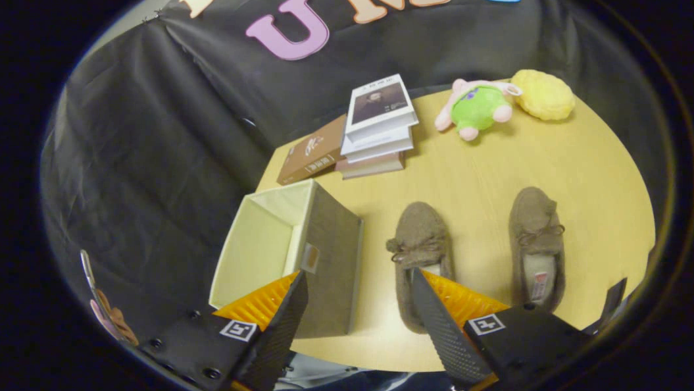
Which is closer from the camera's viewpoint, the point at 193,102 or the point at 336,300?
the point at 336,300

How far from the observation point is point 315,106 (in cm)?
86.4

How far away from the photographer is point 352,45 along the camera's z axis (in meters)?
0.61

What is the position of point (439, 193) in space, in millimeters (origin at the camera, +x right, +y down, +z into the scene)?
(180, -5, 396)

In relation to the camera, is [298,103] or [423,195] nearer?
[423,195]

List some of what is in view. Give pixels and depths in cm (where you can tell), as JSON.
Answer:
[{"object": "grey fabric storage box", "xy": [303, 255], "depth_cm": 25.4}, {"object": "wooden table", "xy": [481, 163], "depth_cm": 38.2}, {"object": "brown book", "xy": [310, 156], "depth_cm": 60.3}, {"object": "yellow fluffy toy", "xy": [543, 94]}]

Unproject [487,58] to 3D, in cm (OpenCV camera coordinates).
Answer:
(49.3, -56.4, 49.1)

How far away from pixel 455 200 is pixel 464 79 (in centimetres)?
61.6

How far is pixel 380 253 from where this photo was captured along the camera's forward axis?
0.38 meters

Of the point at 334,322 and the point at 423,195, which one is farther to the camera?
the point at 423,195

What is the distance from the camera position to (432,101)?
0.61m

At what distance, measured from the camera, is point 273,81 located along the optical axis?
0.76 m

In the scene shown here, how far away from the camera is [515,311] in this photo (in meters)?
0.06

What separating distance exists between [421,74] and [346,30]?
1.132 ft

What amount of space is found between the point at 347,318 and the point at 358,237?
17.9cm

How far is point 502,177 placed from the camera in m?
0.34

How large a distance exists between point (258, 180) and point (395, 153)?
29.12 inches

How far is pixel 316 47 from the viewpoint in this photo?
62.8cm
